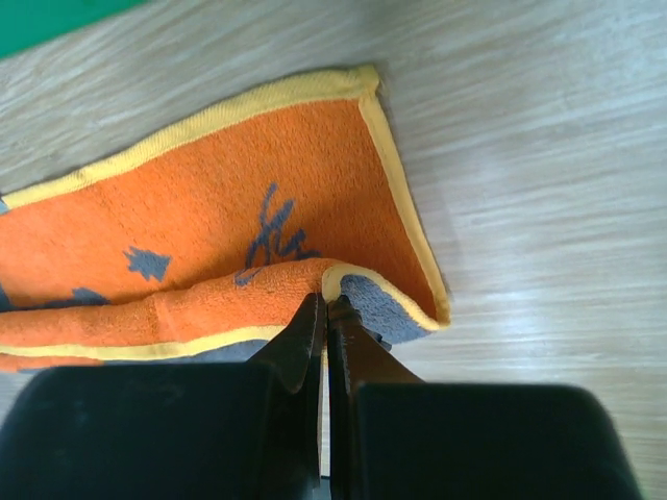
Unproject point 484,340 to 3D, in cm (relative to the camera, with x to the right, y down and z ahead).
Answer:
(7.7, 4.7, 20.9)

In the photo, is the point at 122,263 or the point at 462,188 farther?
the point at 122,263

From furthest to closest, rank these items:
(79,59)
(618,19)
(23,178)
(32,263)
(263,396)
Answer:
(32,263) → (23,178) → (79,59) → (618,19) → (263,396)

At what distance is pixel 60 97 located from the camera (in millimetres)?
186

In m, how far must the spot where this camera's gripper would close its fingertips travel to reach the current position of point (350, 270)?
0.017

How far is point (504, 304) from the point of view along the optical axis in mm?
190

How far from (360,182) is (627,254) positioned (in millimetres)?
109

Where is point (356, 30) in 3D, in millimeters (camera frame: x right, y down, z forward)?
(7, -72, 134)

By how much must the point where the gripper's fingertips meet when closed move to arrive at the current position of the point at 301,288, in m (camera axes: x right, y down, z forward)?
(-0.010, -0.003, 0.012)

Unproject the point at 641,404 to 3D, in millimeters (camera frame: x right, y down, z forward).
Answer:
(157, 80, 207)

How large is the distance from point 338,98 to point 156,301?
0.527ft

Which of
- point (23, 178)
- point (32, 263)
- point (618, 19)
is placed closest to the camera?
point (618, 19)

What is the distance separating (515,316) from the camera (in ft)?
0.634

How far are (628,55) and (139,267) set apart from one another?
249mm

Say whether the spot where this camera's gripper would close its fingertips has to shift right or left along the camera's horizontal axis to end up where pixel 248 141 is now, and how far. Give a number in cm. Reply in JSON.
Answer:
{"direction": "left", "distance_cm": 3.4}

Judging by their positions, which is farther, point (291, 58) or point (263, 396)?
point (291, 58)

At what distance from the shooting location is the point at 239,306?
189mm

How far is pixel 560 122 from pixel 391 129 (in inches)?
2.23

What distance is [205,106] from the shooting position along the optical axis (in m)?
0.168

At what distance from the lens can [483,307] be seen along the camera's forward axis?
196 millimetres

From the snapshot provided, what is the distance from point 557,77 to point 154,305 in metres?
0.223

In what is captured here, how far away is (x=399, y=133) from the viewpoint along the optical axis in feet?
0.500

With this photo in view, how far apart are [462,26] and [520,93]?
29mm

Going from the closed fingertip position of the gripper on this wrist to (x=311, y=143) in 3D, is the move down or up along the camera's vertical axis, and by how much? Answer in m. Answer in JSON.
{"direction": "up", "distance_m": 0.061}

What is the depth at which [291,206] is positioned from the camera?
0.186m

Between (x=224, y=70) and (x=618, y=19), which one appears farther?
(x=224, y=70)

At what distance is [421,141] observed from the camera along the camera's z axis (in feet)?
0.498
